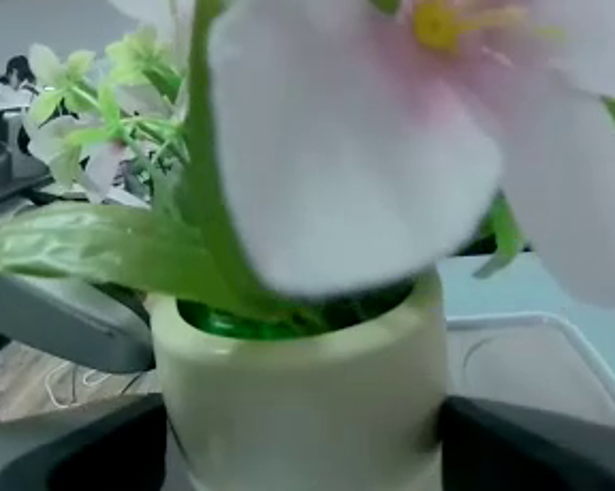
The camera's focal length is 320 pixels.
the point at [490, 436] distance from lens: 5.7 cm
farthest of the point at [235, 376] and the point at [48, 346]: the point at [48, 346]
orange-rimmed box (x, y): not visible
